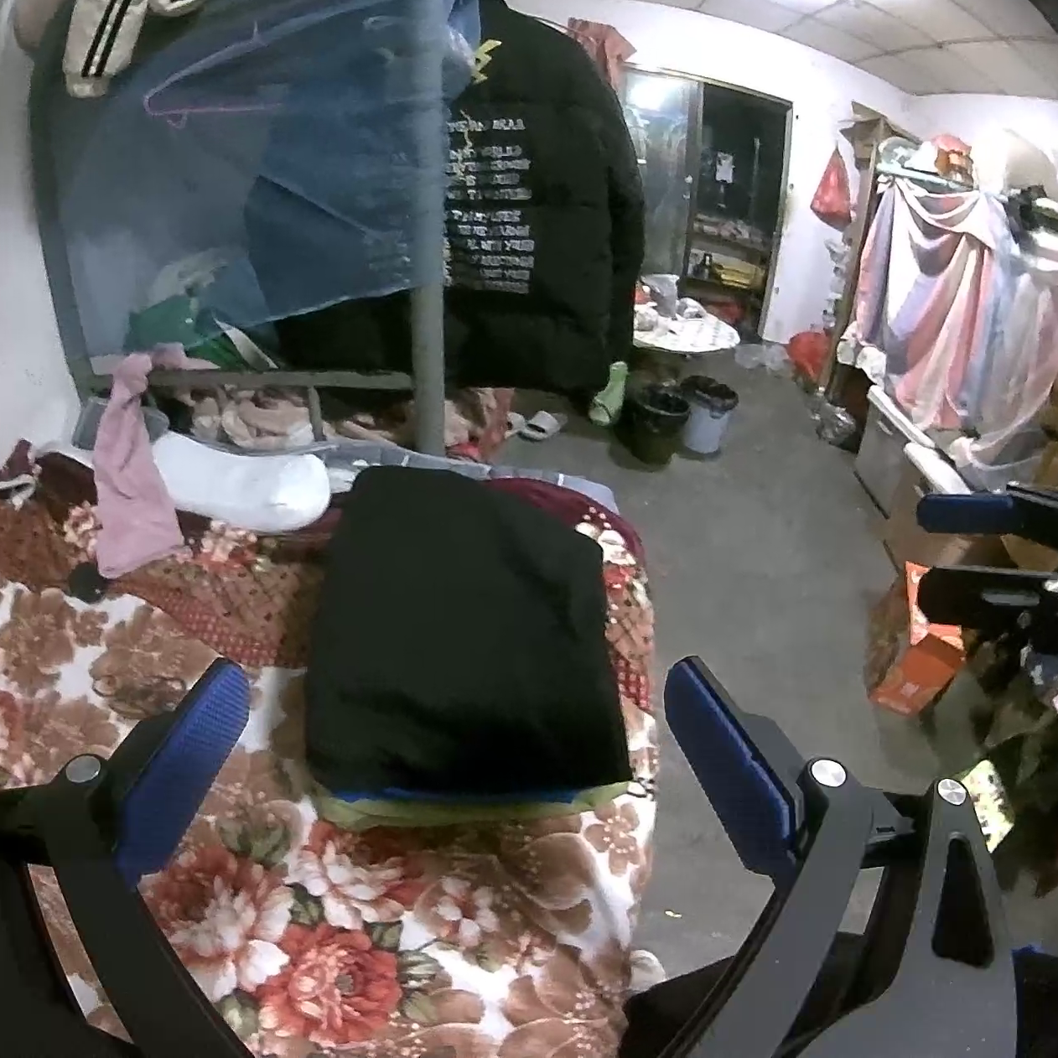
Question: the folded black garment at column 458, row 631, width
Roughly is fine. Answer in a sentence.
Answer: The width of the folded black garment at column 458, row 631 is 27 centimeters.

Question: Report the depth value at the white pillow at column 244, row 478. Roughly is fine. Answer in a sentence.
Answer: Along the camera's viewing axis, the white pillow at column 244, row 478 is 84 centimeters out.

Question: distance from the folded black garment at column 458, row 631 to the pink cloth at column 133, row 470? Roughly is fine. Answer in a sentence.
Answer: As the crow flies, the folded black garment at column 458, row 631 to the pink cloth at column 133, row 470 is 76 centimeters.

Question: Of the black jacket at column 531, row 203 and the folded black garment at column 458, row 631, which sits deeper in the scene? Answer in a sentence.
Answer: Between the folded black garment at column 458, row 631 and the black jacket at column 531, row 203, the one that lies farther from the camera is the black jacket.

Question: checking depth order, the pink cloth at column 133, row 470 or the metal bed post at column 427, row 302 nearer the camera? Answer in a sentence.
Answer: Between the pink cloth at column 133, row 470 and the metal bed post at column 427, row 302, the one more in the foreground is the metal bed post.

